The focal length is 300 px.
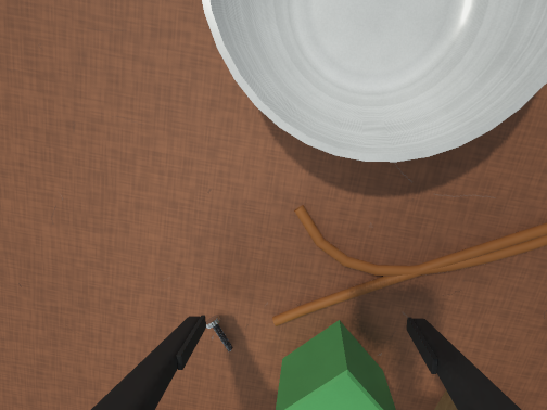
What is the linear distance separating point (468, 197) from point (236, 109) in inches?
5.26

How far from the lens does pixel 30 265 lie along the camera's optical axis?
196mm

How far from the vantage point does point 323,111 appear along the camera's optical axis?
0.465 ft

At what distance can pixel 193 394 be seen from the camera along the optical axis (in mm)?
199

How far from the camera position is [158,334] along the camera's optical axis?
0.636 feet

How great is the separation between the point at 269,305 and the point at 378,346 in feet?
0.239

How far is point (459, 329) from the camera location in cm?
16.8

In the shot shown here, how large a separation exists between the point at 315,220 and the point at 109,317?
0.147 meters

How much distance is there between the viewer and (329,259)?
0.171 metres

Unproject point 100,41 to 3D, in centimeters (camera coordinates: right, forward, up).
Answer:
(-8.8, 16.6, 8.3)

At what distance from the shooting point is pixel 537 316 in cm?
16.1

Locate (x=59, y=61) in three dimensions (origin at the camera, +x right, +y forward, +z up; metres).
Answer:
(-0.111, 0.171, 0.074)

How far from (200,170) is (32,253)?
12.1 centimetres

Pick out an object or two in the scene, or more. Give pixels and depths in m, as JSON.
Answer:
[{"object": "bolt", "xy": [218, 331], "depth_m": 0.181}, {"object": "cube", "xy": [335, 398], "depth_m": 0.135}, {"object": "bowl", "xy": [395, 47], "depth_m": 0.145}]

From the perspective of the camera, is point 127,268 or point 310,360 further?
point 127,268

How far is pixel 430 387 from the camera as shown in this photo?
177 mm
